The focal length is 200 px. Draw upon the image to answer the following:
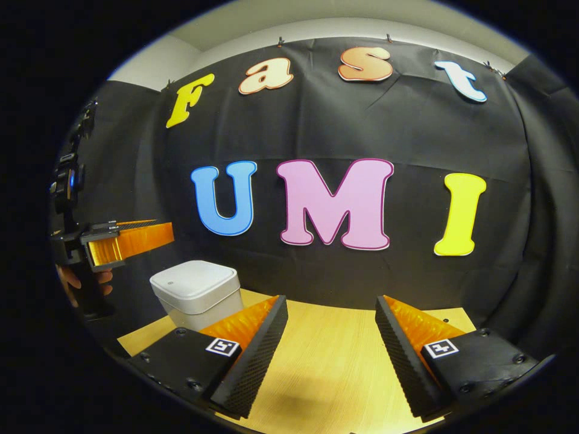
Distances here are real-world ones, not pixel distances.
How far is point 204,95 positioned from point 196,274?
0.84 meters

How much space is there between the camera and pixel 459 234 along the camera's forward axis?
41.8cm

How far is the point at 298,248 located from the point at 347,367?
0.46 m

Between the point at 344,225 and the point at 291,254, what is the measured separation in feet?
0.74

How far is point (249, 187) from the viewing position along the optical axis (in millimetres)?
656

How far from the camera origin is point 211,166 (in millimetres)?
703

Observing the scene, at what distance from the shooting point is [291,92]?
1.766 ft

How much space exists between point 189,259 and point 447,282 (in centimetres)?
112.1

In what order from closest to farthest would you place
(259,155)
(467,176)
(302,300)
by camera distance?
1. (467,176)
2. (259,155)
3. (302,300)

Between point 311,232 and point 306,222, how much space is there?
0.140 ft

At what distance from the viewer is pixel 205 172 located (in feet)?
2.31

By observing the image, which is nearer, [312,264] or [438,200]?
[438,200]

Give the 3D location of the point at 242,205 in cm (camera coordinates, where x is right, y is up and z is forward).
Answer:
(-16.9, 4.5, 68.2)

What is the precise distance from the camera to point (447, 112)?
1.180 feet

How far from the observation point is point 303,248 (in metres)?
0.64

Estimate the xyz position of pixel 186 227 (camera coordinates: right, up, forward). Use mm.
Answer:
(-492, -51, 820)

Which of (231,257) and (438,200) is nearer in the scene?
(438,200)

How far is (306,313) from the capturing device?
0.65 metres

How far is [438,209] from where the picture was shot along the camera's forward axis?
0.44m

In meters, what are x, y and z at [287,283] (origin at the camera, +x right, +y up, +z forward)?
(-0.016, -0.293, 0.718)

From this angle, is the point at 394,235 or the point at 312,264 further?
the point at 312,264

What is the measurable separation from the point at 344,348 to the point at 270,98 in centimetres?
96.4

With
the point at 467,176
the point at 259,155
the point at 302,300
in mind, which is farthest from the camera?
the point at 302,300
